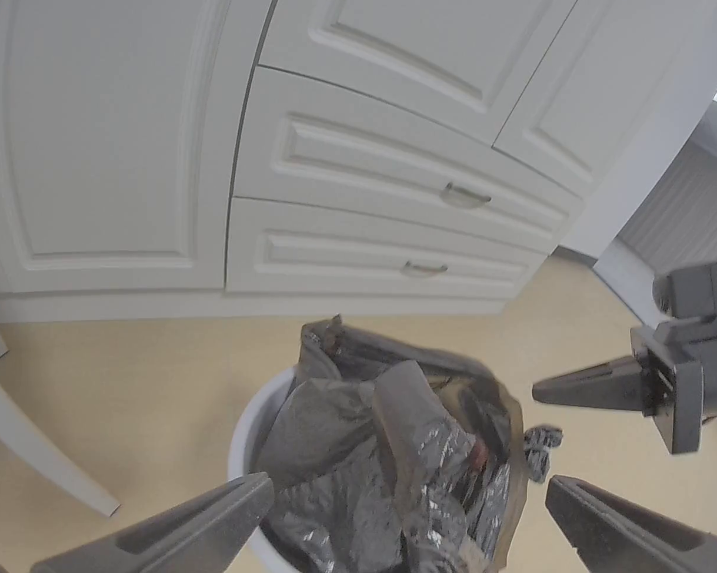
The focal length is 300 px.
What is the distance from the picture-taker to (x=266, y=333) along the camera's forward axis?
60.3cm

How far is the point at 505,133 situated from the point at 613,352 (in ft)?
3.917

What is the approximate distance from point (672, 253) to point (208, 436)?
6.026 m

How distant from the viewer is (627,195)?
4.920 feet

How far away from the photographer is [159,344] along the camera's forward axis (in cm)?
50.5

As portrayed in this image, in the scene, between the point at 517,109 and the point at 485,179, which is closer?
the point at 517,109

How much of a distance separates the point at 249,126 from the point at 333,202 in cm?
17.3

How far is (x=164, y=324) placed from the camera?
0.541 meters

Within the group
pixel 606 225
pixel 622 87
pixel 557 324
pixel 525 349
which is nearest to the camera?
pixel 622 87

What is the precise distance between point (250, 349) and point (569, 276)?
177.5 centimetres

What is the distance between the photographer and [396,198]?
1.714 ft

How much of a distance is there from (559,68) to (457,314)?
2.155 ft

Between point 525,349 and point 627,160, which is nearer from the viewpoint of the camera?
point 525,349

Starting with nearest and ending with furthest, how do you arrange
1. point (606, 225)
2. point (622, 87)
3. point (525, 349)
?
point (622, 87)
point (525, 349)
point (606, 225)

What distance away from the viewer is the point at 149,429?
387mm

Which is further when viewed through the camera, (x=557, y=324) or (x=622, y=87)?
(x=557, y=324)

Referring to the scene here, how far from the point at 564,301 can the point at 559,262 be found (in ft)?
1.928

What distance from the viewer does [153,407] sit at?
41.7 cm

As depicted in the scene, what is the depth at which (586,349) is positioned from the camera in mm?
978

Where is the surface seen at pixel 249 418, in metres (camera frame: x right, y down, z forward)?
(-0.090, 0.102, 0.227)

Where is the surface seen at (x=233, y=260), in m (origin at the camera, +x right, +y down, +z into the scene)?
(-0.211, -0.046, 0.510)

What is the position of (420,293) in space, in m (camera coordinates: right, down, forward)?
(0.149, 0.015, 0.722)

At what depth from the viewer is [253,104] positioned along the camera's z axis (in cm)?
36.2
